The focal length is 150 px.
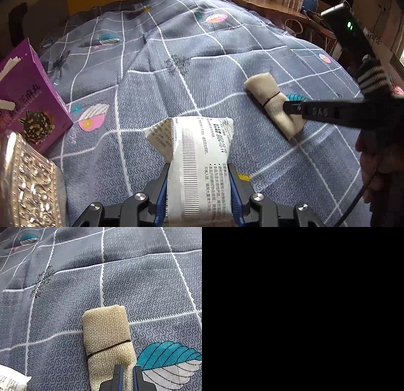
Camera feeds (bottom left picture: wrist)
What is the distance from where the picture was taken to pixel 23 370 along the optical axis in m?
0.155

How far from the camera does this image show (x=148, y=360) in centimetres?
12.7

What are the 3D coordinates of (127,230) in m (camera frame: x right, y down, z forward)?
(0.042, -0.144, 0.239)

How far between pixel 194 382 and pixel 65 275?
22.0 cm

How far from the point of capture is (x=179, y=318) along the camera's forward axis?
0.142m

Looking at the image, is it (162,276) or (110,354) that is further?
(162,276)

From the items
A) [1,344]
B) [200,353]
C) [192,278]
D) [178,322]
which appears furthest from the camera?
[1,344]

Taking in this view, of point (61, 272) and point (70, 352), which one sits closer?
point (70, 352)

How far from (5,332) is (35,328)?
6.6cm

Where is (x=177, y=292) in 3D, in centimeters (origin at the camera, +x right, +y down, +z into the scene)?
(9.1, -2.3, 16.0)

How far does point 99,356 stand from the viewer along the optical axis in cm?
12.7

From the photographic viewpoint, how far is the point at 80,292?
0.641 feet

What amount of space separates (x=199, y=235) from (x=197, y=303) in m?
0.152

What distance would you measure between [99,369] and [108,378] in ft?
0.038

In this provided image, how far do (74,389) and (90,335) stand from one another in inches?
2.23

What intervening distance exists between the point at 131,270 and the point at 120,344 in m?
0.109

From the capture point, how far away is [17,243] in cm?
40.2

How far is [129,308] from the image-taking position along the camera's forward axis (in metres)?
0.164

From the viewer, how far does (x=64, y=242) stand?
11.13 inches

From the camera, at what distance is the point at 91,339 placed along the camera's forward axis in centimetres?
13.5

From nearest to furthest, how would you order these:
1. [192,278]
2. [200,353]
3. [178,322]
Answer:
1. [200,353]
2. [178,322]
3. [192,278]

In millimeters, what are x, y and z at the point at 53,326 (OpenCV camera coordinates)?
(-59, 20, 177)

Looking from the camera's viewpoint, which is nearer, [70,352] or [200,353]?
[200,353]
